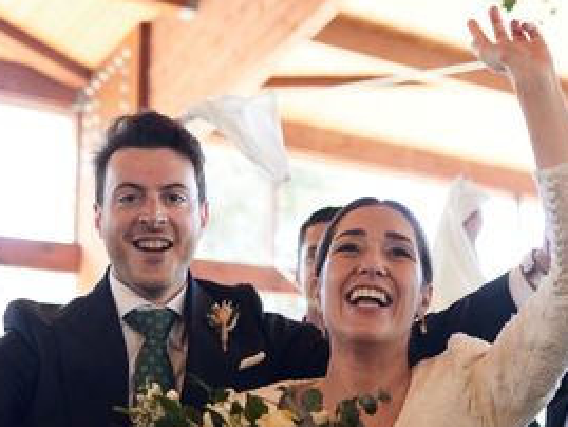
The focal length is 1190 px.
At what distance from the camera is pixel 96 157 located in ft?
6.74

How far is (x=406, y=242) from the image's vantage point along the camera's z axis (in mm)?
1816

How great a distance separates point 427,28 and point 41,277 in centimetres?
340

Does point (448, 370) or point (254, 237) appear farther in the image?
point (254, 237)

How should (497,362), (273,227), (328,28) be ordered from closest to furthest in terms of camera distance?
(497,362)
(328,28)
(273,227)

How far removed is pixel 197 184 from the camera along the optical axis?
1975 mm

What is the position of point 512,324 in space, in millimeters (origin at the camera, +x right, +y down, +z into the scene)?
(327, 159, 1713)

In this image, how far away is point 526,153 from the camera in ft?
36.8

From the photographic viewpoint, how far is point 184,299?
1907 mm

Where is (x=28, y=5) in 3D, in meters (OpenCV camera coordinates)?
(-1.75, -1.42, 8.14)

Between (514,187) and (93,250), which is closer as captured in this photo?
(93,250)

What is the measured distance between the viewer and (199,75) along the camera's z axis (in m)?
7.86

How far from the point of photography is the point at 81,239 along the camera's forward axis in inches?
344

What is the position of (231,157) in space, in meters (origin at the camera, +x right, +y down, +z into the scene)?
(-0.43, -0.45, 9.62)

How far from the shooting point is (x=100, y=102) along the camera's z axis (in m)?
8.68

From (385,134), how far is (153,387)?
9.09 metres

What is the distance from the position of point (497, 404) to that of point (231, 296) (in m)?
0.48

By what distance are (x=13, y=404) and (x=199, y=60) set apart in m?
6.30

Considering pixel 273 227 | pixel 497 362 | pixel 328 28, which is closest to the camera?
pixel 497 362

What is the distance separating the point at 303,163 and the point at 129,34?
233 cm

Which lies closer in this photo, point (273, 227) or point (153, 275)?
point (153, 275)

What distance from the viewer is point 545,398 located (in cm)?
168

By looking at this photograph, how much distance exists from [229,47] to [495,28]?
5.98 metres
